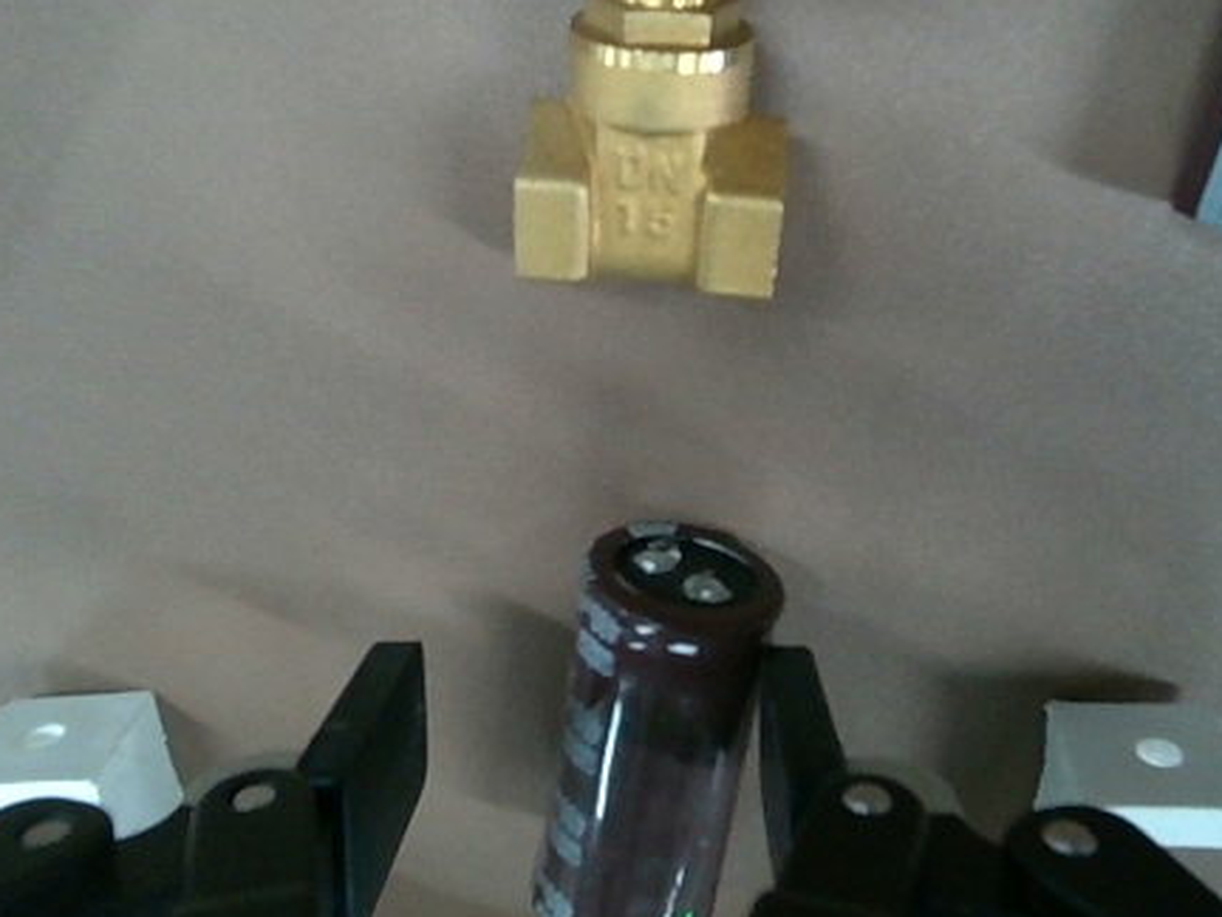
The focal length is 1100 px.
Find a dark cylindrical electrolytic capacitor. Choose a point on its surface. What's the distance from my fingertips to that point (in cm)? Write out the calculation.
Where the fingertips would meet: at (588, 740), depth ≈ 16.4 cm
Dark cylindrical electrolytic capacitor: at (677, 598), depth ≈ 15.5 cm
Ahead = object depth − fingertip depth = 15.5 − 16.4 = -0.9 cm
Right of the fingertips ≈ 1.3 cm
Down from the fingertips ≈ -2.4 cm
Straight-line distance = √(ahead² + right² + down²) = √((-0.9)² + 1.3² + (-2.4)²) = 2.9 cm
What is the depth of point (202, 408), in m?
0.175
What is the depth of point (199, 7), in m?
0.157
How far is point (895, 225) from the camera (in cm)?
15.9
